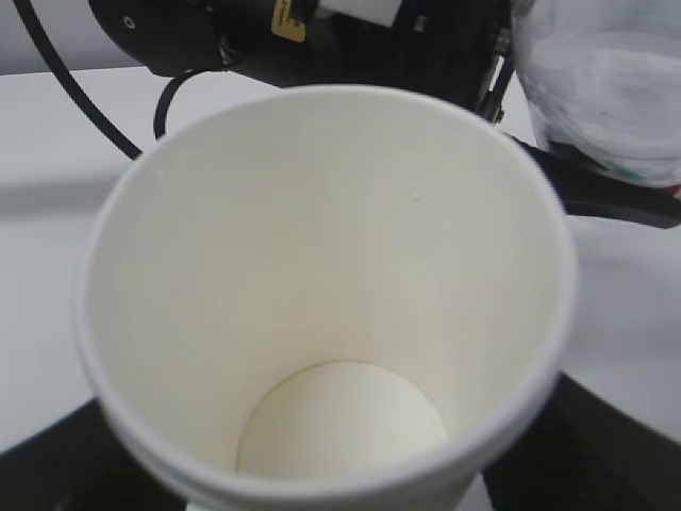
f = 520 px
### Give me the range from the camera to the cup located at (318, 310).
Approx. 14.6 cm.

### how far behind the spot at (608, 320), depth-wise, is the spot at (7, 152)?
Approx. 18.1 cm.

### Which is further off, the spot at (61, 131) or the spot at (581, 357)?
The spot at (61, 131).

